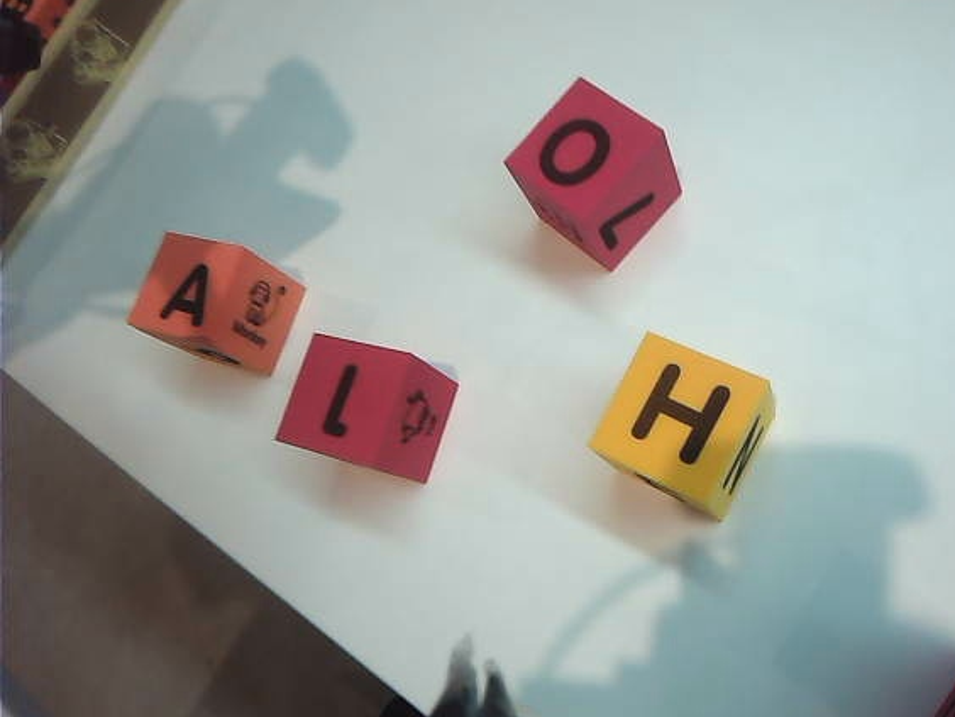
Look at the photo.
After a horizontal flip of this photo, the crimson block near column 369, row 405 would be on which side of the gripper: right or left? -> right
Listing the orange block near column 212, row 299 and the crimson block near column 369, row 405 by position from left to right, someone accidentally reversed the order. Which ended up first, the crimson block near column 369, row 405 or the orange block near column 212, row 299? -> the crimson block
